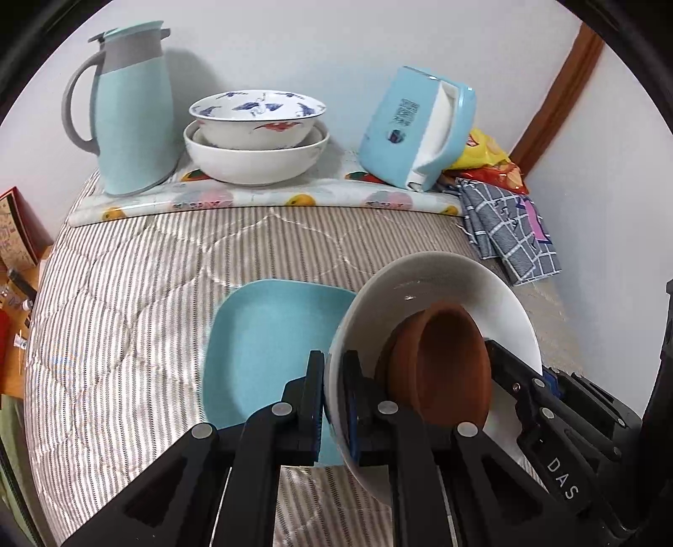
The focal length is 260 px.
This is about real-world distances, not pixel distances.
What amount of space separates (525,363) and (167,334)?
27.1 cm

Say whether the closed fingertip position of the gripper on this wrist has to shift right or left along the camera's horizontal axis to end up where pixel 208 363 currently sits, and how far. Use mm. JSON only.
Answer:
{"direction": "left", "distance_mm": 86}

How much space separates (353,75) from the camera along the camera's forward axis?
0.322 m

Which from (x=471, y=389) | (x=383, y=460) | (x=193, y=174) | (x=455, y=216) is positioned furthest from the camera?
(x=455, y=216)

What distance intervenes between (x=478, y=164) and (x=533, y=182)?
30.2cm

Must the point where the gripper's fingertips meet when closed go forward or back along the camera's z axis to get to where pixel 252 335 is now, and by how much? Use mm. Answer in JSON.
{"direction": "forward", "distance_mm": 74}

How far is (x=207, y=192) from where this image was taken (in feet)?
0.871

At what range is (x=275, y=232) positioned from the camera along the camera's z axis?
28.2cm

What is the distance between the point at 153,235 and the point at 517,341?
35.0cm

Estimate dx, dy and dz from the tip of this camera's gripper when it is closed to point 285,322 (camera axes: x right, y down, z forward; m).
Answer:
(-0.040, -0.008, 0.088)

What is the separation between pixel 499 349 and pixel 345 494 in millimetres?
162

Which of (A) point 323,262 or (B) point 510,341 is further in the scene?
(A) point 323,262

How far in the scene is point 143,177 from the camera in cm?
24.9

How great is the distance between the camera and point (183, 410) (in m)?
0.168

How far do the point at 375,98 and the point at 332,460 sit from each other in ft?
1.699

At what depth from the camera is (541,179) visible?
1.589 feet

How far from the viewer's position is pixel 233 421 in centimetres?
15.7

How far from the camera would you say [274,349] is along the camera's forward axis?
20.5 cm

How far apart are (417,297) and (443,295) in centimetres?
1.8

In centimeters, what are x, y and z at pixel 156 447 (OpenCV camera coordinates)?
(-14.2, 12.5, 14.3)

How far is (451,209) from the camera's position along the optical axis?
0.376m

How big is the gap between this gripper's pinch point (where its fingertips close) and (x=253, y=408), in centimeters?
9.1

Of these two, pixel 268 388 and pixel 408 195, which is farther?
pixel 408 195

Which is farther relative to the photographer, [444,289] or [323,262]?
[323,262]

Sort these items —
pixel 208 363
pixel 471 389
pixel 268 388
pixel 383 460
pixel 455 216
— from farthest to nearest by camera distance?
pixel 455 216, pixel 268 388, pixel 208 363, pixel 471 389, pixel 383 460

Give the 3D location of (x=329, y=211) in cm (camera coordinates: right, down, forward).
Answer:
(-0.4, -10.4, 32.1)

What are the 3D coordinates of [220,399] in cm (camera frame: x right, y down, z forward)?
(-7.9, 7.6, 15.9)
